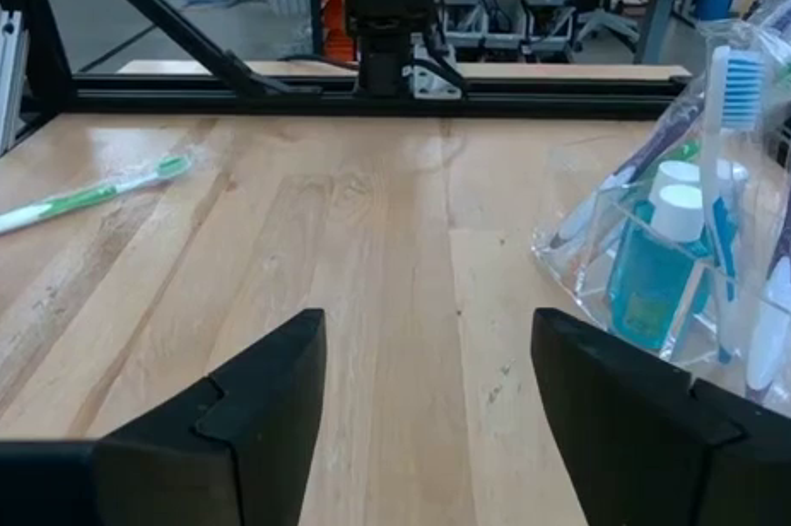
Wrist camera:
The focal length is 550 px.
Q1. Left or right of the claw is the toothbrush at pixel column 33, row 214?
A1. left

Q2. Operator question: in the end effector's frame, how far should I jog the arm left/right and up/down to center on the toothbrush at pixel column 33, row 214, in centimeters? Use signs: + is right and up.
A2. -27.6, -7.9

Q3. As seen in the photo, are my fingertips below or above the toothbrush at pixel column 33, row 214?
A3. below

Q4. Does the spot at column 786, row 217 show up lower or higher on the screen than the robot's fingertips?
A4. higher

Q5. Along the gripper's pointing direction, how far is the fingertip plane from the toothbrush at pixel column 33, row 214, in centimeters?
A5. 30.7

